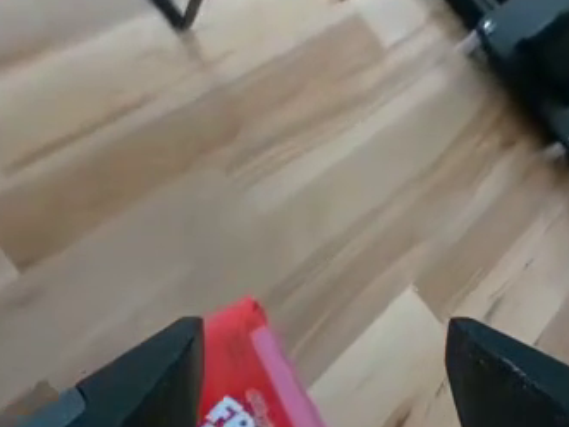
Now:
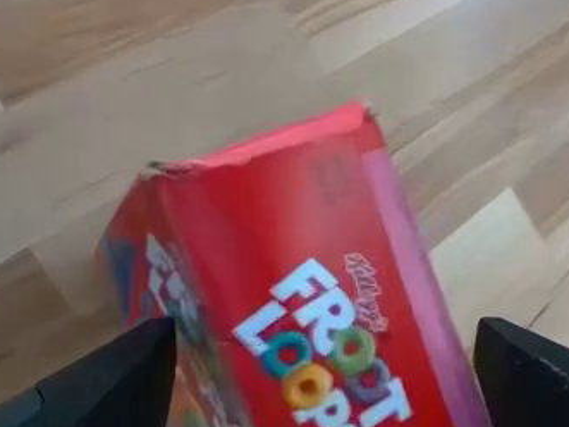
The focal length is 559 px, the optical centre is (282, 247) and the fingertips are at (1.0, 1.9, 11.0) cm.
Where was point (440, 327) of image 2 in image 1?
[312, 424]
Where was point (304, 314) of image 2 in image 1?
out of view
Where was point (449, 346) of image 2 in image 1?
out of view
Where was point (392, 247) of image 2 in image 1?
[273, 382]
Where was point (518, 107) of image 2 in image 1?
[412, 221]
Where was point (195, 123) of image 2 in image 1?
[163, 266]
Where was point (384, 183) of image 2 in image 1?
[267, 344]
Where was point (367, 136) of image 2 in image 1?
[254, 320]
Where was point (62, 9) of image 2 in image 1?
[58, 194]
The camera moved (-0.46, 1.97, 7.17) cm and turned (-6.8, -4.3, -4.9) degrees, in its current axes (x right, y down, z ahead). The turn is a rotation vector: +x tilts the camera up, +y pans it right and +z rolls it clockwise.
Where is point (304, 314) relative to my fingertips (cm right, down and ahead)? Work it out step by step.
Match in image 1: out of view, so can't triangulate
Depth ≈ 8.4 cm
Right of the camera = (x − centre x) × depth / focal length = (304 − 282) × 8.4 / 559 = 0.3 cm
Down from the camera = (y − centre y) × depth / focal length = (314 − 247) × 8.4 / 559 = 1.0 cm
Offset = (right, down, depth) − fingertips = (0.3, 1.0, 8.4) − (1.0, 1.9, 11.0) = (-0.7, -0.9, -2.6) cm
Between the fingers? maybe
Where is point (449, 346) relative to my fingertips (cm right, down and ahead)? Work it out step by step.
Match in image 1: out of view, so can't triangulate
Depth ≈ 9.2 cm
Right of the camera = (x − centre x) × depth / focal length = (449 − 282) × 9.2 / 559 = 2.7 cm
Down from the camera = (y − centre y) × depth / focal length = (346 − 247) × 9.2 / 559 = 1.6 cm
Offset = (right, down, depth) − fingertips = (2.7, 1.6, 9.2) − (1.0, 1.9, 11.0) = (1.7, -0.3, -1.8) cm
Between the fingers? yes
